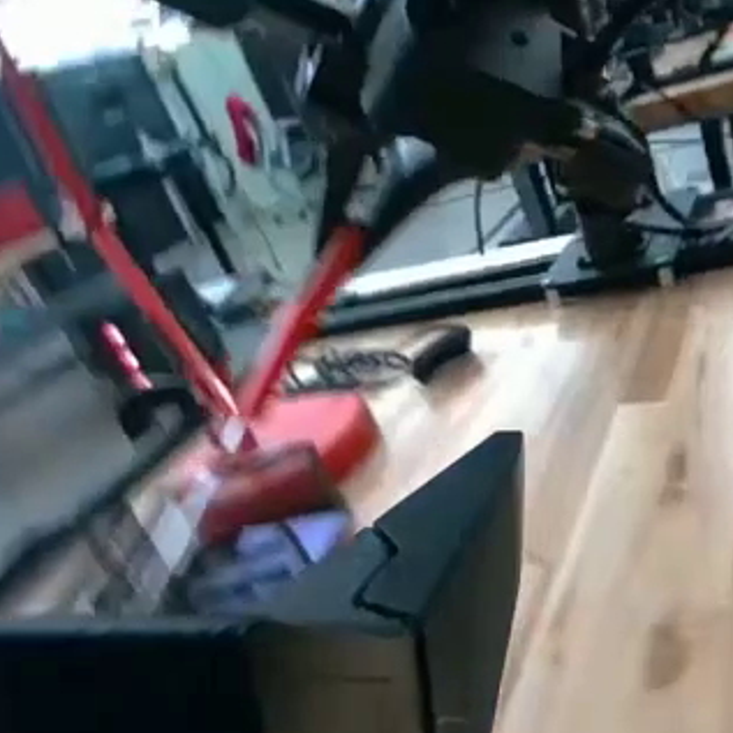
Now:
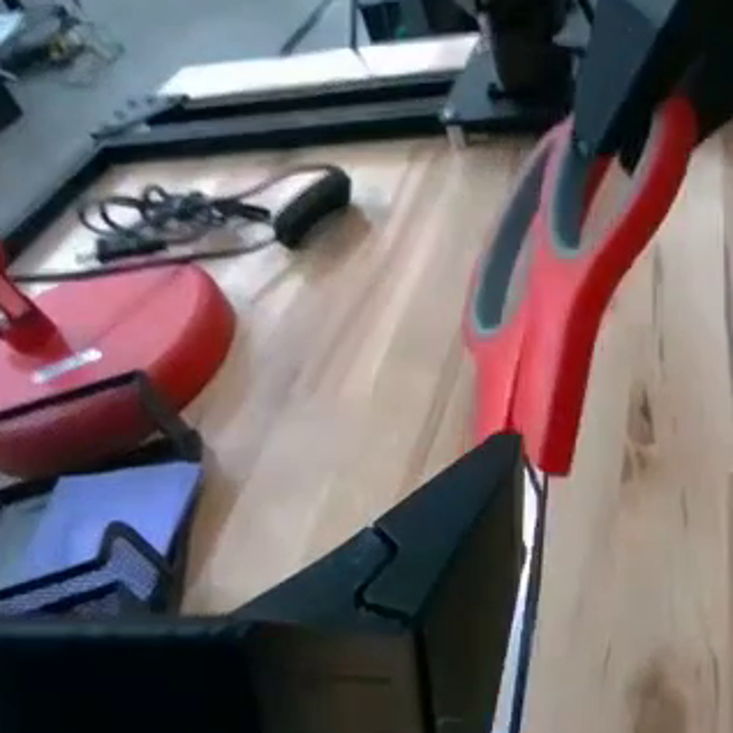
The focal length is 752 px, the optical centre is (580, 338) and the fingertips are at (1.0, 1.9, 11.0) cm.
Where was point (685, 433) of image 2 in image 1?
[711, 474]
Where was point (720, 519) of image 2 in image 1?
[731, 529]
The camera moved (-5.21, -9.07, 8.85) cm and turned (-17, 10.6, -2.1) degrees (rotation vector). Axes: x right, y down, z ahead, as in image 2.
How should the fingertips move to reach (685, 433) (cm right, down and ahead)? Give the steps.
Match in image 1: (711, 474)
Lens distortion: small
With the camera's turn undone = (711, 474) rotated by (17, -10.6, 2.1) degrees = (568, 250)
Disparity in y = 250 - 433 = -183 px
Pixels from centre = 250 - 338 = -88 px
Depth = (focal length * move down - pixels from centre * move ahead) / disparity = (752 * (-9.07) - (-88) * 8.85) / (-183) = (-6820.64 - (-778.8)) / (-183) = -6041.84 / (-183) = 33.0 cm
Right of the camera = (x - centre x) * depth / focal length = (685 - 580) * 33.0 / 752 = 4.6 cm
Down from the camera = (y - centre y) * depth / focal length = (433 - 338) * 33.0 / 752 = 4.2 cm
From the fingertips = (right, down, depth) - fingertips = (4.6, 4.2, 33.0) - (1.0, 1.9, 11.0) = (3.6, 2.3, 22.0) cm
Between the fingers? no
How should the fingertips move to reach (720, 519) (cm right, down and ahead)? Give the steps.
Match in image 1: (731, 529)
Lens distortion: small
With the camera's turn undone = (731, 529) rotated by (17, -10.6, 2.1) degrees = (584, 303)
Disparity in y = 303 - 519 = -216 px
Pixels from centre = 303 - 338 = -35 px
Depth = (focal length * move down - pixels from centre * move ahead) / disparity = (752 * (-9.07) - (-35) * 8.85) / (-216) = (-6820.64 - (-309.75)) / (-216) = -6510.89 / (-216) = 30.1 cm
Right of the camera = (x - centre x) * depth / focal length = (720 - 580) * 30.1 / 752 = 5.6 cm
Down from the camera = (y - centre y) * depth / focal length = (519 - 338) * 30.1 / 752 = 7.2 cm
From the fingertips = (right, down, depth) - fingertips = (5.6, 7.2, 30.1) - (1.0, 1.9, 11.0) = (4.6, 5.3, 19.1) cm
Between the fingers? no
